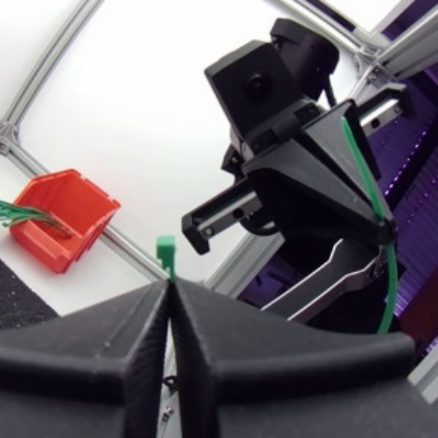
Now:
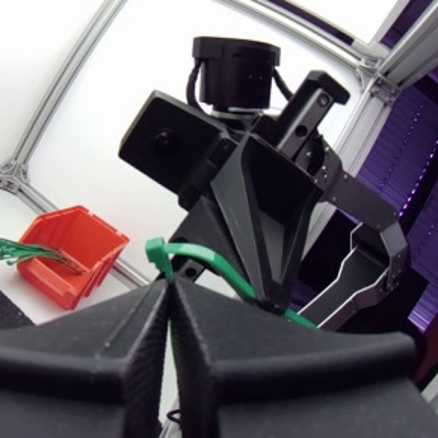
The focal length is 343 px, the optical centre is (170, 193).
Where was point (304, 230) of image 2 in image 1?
moved
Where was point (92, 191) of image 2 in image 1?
[84, 155]
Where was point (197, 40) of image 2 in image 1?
moved
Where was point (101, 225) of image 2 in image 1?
[94, 190]
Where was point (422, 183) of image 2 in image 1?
[405, 172]
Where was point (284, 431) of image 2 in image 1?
on the gripper
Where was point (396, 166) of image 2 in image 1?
[381, 153]
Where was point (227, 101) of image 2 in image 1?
moved
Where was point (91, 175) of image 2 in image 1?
[84, 140]
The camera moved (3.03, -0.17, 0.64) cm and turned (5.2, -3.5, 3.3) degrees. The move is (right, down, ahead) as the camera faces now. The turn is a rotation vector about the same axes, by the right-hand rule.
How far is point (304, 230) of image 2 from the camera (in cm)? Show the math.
Match in image 1: it moved, so can't triangulate
Depth: about 14.5 cm
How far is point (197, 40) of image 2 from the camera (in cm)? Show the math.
Match in image 1: it moved, so can't triangulate
Depth: about 23.5 cm
